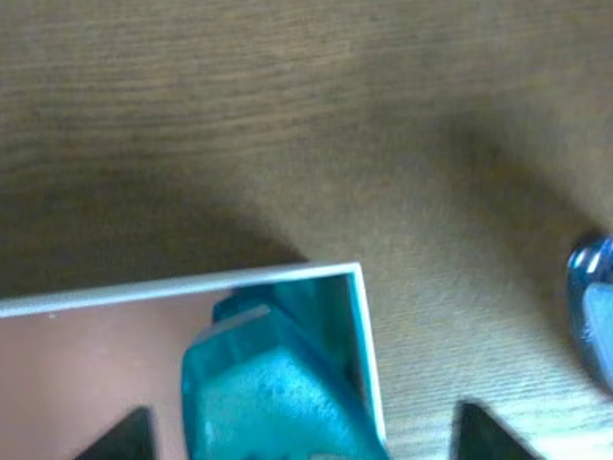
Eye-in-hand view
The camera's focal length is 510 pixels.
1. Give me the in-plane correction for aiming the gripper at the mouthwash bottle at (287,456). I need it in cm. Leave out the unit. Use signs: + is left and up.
-0.1, -0.2
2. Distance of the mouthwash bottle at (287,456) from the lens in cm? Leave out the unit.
9.3
